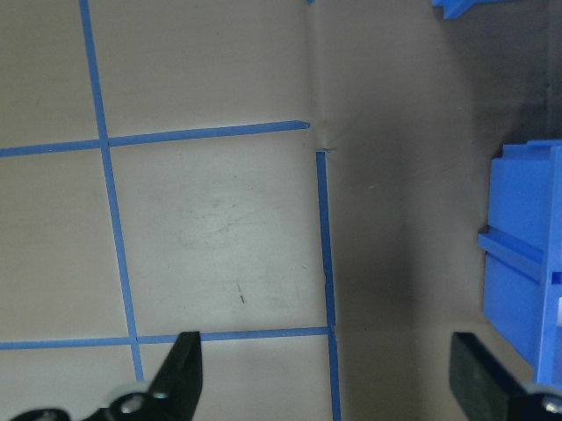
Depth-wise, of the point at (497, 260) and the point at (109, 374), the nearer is the point at (497, 260).
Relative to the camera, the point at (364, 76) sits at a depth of 425 mm.
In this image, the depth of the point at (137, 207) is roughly 464 mm.
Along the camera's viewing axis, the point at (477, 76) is 418 mm out.
